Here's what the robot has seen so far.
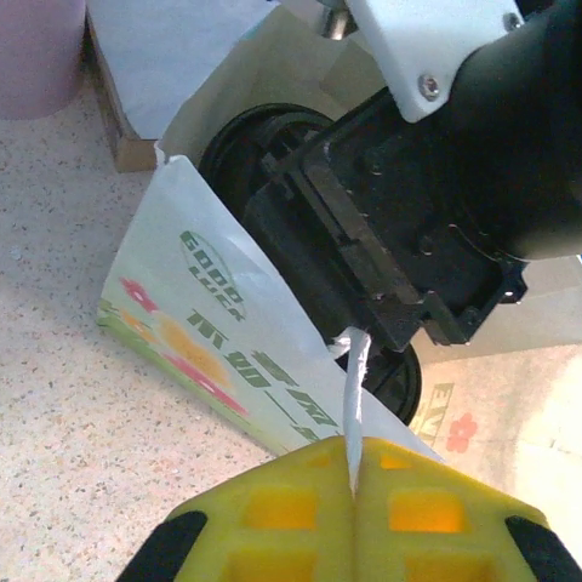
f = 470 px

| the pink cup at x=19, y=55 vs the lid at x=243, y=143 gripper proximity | the lid |
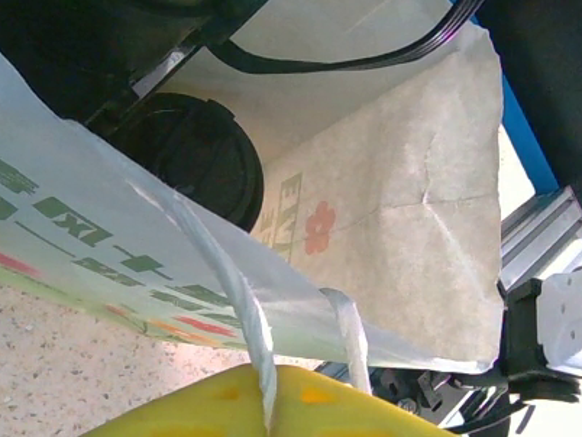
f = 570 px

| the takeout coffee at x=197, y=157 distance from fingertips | 0.175 m |
